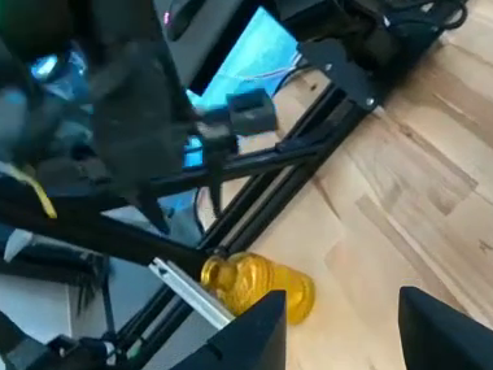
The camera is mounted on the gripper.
### What's the along-axis gap between the gripper tips and the yellow vase located at (257, 282) (cm)?
29 cm or so.

### Determine if the yellow vase located at (257, 282) is positioned left of the end effector. Write 1 for yes and 0 for no.
1

